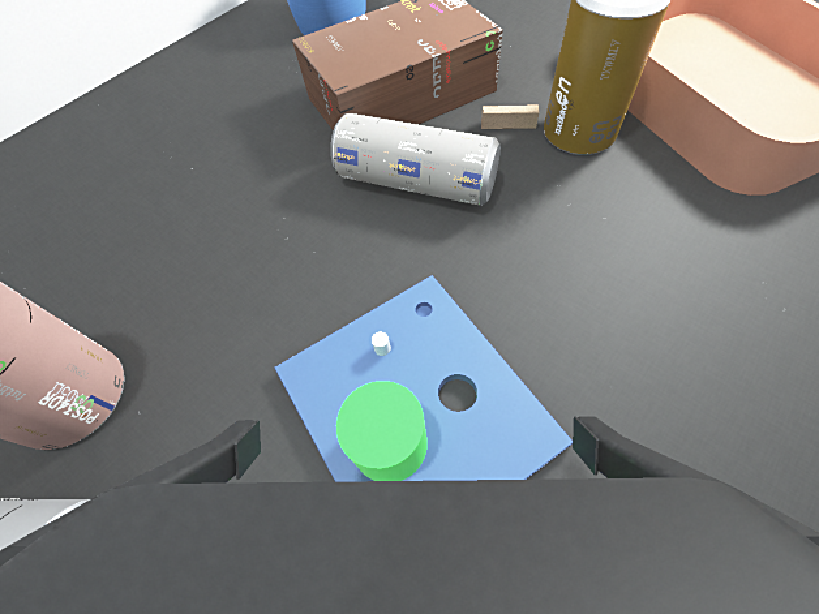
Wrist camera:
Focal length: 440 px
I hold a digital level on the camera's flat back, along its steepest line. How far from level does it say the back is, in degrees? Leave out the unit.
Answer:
31
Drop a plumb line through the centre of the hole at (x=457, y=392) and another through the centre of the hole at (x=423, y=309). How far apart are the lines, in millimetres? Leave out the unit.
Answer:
66
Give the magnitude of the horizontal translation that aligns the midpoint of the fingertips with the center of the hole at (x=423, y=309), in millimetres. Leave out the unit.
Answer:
121
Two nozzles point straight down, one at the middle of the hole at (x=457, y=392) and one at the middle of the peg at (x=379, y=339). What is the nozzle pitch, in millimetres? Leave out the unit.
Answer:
60
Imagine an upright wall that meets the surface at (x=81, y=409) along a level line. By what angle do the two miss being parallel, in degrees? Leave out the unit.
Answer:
0
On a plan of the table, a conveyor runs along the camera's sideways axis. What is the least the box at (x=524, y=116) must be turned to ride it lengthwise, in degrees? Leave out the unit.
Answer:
3
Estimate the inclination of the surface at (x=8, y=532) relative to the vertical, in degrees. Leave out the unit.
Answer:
58
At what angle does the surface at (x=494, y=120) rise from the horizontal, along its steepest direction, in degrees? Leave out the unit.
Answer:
89
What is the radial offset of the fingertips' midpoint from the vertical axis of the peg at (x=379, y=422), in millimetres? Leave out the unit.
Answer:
35
